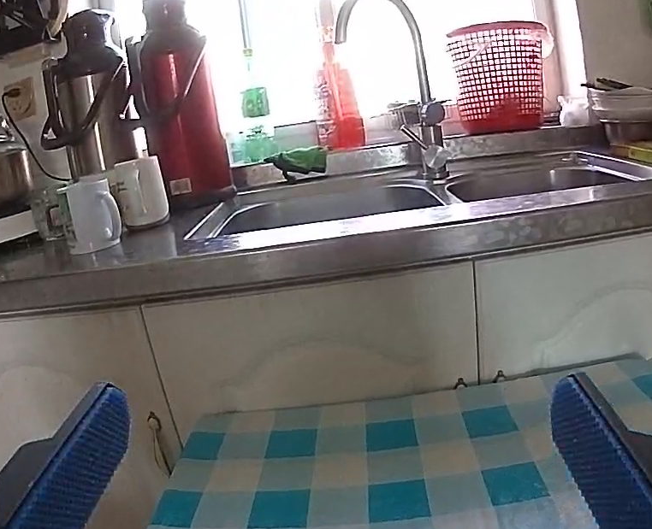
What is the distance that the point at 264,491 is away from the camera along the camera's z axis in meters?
0.489

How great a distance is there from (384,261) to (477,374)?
0.202 metres

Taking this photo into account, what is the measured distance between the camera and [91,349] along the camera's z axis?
62.8cm

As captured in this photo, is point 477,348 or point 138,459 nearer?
point 477,348

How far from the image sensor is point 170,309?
610 mm

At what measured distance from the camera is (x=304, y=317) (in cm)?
61.2

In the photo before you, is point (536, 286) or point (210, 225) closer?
point (536, 286)

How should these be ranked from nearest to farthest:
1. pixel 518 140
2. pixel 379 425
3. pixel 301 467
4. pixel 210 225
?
pixel 301 467
pixel 379 425
pixel 210 225
pixel 518 140

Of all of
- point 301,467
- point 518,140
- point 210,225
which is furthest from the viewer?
point 518,140

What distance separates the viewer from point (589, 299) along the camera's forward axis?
0.606 m

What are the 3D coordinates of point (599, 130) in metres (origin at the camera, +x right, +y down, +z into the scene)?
(0.603, -0.291, 1.018)

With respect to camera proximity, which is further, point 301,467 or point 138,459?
point 138,459

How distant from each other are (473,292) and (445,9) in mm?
809

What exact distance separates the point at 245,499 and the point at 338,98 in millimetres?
865

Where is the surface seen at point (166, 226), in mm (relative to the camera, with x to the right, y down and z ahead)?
(-246, -58, 782)

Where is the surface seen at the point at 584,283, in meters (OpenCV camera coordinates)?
(0.323, 0.027, 0.599)

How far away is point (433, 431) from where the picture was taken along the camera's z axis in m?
0.552

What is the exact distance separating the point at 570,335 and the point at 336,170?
23.98 inches

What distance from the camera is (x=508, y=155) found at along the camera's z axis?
104.8cm

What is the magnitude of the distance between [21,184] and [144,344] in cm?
49.0

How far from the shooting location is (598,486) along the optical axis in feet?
0.284

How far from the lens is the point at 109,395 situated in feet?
0.350

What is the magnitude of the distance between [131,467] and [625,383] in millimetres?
672
